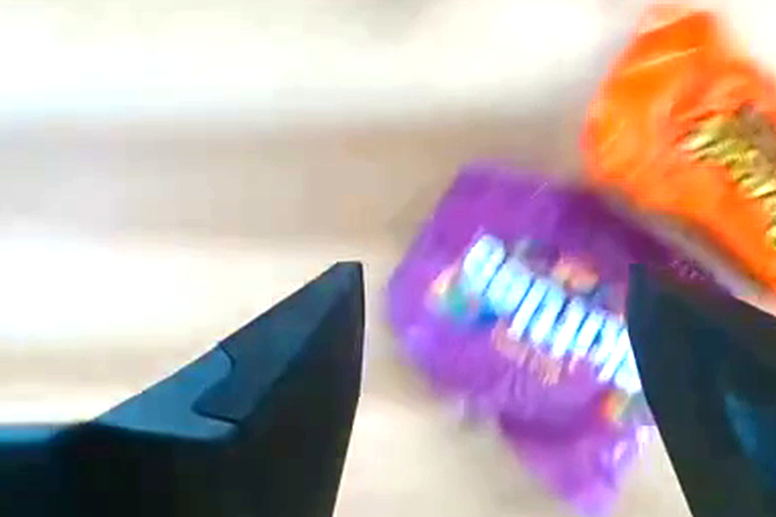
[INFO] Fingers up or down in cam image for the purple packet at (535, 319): down
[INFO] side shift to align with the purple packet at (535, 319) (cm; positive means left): -1.2
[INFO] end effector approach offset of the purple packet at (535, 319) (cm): 5.2
